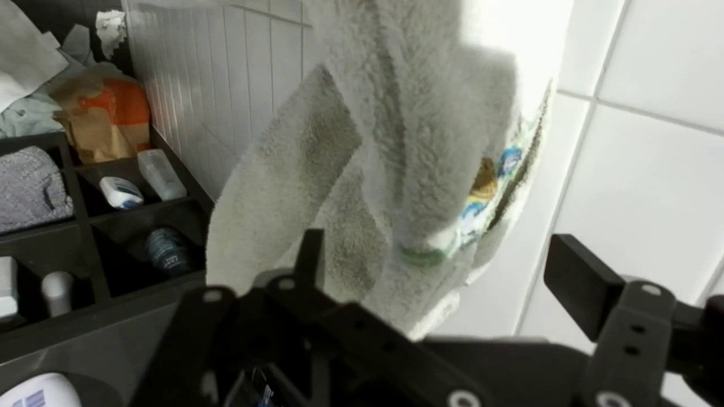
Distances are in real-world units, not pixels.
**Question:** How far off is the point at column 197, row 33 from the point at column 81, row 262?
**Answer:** ~46.8 centimetres

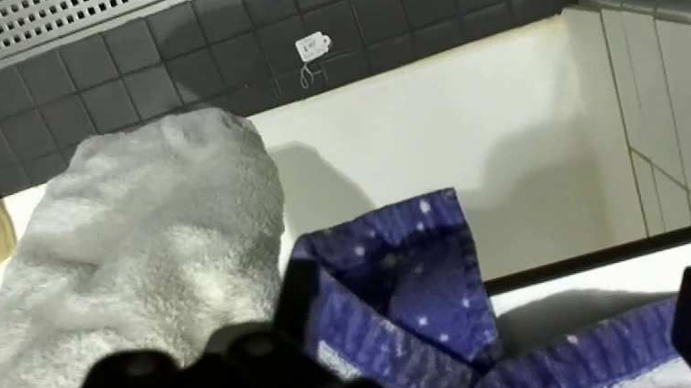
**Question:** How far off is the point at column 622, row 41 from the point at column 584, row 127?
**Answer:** ~19.9 centimetres

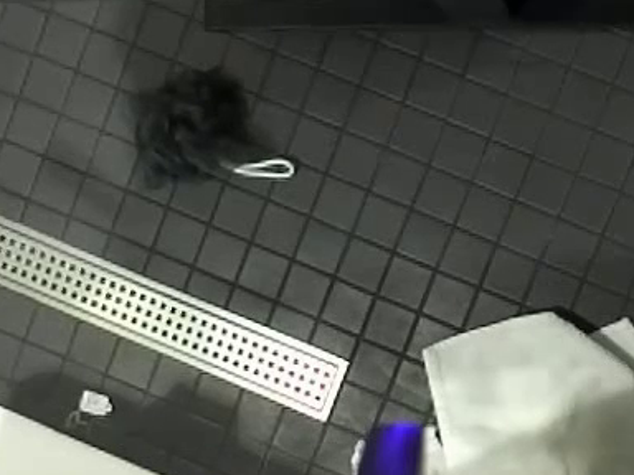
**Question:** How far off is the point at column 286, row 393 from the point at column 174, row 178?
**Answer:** ~27.2 centimetres

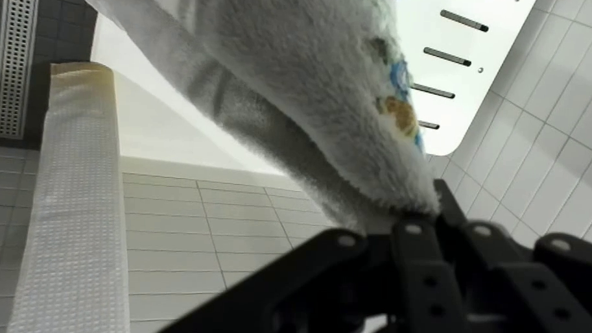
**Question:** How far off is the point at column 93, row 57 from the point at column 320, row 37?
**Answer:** ~135.3 centimetres

